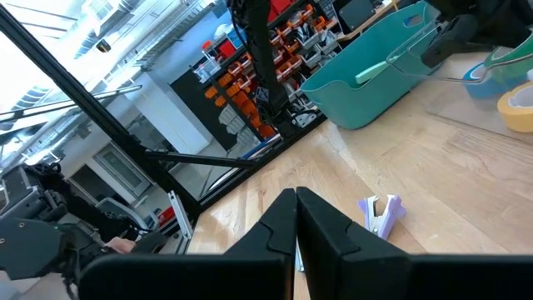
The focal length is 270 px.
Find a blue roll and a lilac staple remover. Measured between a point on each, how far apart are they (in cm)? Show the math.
Blue roll: pixel (487, 90), depth: about 36.2 cm
Lilac staple remover: pixel (378, 223), depth: about 30.2 cm
Gap across the image: about 23.9 cm
Depth gap = 36.2 - 30.2 = 6.0 cm
Distance = sqrt(gap across the image^2 + depth gap^2) = sqrt(23.9^2 + 6.0^2) = 24.6 cm
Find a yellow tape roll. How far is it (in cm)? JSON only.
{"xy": [515, 103], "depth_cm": 28.9}
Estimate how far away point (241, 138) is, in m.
3.066
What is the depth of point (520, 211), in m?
0.230
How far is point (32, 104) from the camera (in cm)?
365.3
